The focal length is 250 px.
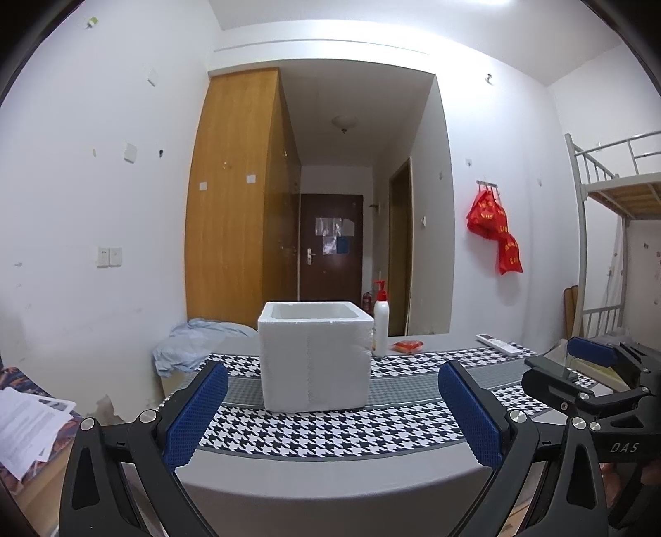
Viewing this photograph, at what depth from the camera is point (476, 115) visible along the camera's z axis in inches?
56.07

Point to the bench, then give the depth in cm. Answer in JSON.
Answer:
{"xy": [330, 483], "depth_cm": 23.1}

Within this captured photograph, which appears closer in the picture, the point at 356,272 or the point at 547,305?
the point at 547,305

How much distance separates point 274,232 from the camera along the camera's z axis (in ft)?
6.530

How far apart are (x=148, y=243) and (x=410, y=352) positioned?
1.386m

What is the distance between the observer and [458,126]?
143.6 centimetres

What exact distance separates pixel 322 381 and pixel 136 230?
4.133 feet

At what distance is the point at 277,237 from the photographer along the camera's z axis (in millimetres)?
2135

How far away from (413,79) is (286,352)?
2.336 metres

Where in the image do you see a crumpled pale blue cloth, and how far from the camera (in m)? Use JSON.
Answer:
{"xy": [194, 344], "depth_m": 1.267}

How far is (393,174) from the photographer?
2835 millimetres

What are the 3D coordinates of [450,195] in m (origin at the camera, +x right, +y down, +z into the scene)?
(0.814, -0.637, 1.542)

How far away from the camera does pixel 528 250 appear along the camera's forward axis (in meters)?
1.565

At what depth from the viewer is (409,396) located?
435 millimetres

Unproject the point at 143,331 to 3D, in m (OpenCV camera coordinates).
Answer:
(-1.023, 0.238, 1.081)

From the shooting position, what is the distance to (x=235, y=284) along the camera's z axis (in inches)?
63.40

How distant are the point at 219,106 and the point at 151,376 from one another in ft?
6.318

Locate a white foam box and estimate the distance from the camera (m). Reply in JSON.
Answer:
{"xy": [315, 355], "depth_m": 0.376}

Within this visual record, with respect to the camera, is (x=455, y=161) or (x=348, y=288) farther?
(x=348, y=288)

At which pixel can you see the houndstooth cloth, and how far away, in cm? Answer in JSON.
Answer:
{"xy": [330, 429], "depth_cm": 34.3}

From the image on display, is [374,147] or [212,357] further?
[374,147]
